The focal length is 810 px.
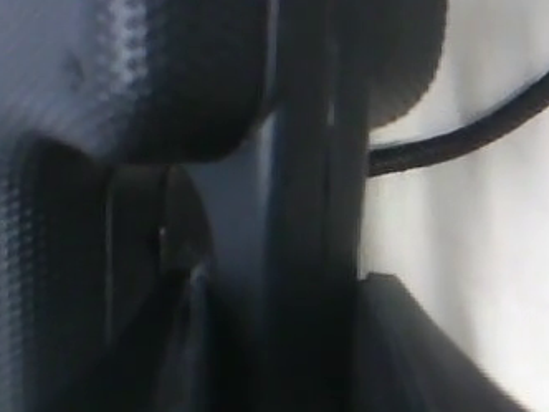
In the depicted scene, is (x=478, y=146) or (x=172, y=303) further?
(x=478, y=146)

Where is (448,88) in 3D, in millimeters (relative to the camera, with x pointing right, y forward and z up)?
(47, 218, 32)

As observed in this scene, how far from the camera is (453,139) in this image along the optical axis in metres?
0.220

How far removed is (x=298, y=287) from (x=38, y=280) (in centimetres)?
3.8

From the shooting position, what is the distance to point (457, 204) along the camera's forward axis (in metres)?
0.227

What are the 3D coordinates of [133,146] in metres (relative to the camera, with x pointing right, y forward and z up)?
(-0.016, 0.090, 0.007)

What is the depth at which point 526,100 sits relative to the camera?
0.686 feet

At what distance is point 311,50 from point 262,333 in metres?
0.035

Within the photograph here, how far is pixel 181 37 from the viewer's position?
0.084 meters

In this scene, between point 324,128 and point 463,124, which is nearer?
point 324,128

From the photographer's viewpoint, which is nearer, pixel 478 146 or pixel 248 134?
pixel 248 134

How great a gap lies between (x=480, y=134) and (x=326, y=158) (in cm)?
12.9

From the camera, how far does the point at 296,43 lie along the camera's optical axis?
0.090 metres

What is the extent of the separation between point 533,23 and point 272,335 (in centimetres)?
13.8

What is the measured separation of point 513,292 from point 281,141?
0.498ft

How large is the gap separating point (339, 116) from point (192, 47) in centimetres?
2.1

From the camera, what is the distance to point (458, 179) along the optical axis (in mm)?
225

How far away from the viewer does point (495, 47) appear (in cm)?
21.0

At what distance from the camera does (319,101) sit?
94mm

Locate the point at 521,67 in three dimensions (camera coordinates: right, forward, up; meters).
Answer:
(0.064, 0.209, 0.036)

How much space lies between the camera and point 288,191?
0.096 meters
